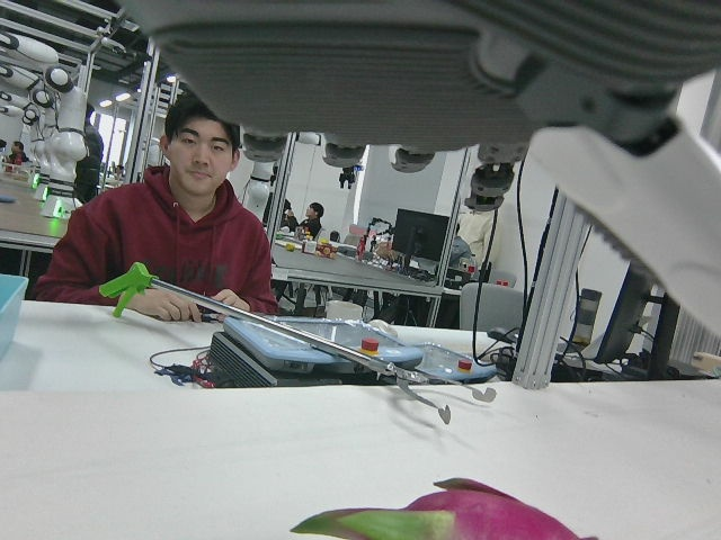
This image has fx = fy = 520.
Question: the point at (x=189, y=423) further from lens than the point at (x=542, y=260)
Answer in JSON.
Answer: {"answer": false}

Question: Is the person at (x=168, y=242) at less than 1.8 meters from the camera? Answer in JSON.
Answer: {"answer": true}

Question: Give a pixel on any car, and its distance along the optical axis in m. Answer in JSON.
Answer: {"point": null, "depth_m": null}

